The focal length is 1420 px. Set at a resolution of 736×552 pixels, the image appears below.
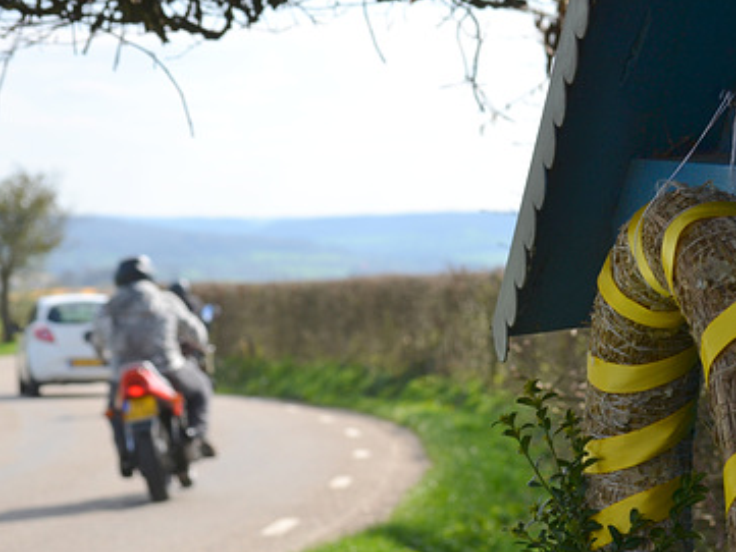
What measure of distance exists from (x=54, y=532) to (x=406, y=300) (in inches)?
482

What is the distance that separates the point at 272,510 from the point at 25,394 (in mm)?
11721

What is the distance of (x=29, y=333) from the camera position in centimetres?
2122

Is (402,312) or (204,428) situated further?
(402,312)

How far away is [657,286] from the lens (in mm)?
2360

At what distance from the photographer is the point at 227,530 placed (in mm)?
10114

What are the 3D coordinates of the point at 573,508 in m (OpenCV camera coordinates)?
(0.37, 0.42, 2.56)

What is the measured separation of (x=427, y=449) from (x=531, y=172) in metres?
12.1

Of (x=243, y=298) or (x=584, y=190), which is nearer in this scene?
(x=584, y=190)

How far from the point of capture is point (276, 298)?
26.2 m

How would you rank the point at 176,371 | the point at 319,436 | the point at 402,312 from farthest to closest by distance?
the point at 402,312, the point at 319,436, the point at 176,371

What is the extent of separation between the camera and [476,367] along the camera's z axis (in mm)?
19273

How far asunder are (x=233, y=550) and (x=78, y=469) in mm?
4695

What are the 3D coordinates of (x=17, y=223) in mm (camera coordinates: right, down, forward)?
(-10496, -1578, 42795)

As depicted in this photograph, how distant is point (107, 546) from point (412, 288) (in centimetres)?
1282

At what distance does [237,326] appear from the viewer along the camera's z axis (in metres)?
27.4

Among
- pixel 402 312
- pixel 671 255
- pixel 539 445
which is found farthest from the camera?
pixel 402 312

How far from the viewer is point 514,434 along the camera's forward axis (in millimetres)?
2679

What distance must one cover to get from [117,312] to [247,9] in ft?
20.7

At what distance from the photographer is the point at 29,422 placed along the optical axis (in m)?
18.1

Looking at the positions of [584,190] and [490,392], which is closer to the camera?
[584,190]

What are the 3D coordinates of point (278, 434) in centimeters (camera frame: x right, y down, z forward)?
(-107, 190, 1694)

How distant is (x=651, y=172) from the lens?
2.88m
